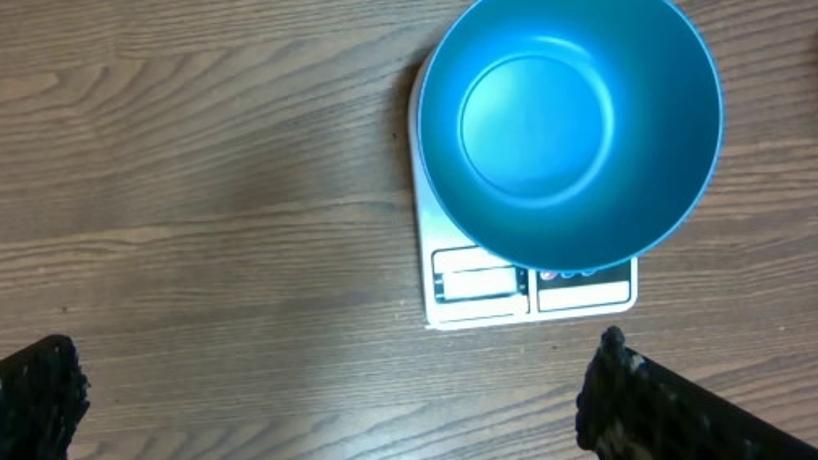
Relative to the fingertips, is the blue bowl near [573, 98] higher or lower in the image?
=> higher
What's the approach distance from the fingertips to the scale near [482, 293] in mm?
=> 235 millimeters
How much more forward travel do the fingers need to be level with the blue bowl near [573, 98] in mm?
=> 274 millimeters
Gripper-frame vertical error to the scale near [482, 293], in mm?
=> down 168 millimeters
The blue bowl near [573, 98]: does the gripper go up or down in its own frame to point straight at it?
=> down
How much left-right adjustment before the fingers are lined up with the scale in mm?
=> right 101 millimeters
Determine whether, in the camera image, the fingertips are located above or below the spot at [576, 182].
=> below
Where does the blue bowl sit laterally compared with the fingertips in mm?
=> right 156 millimeters
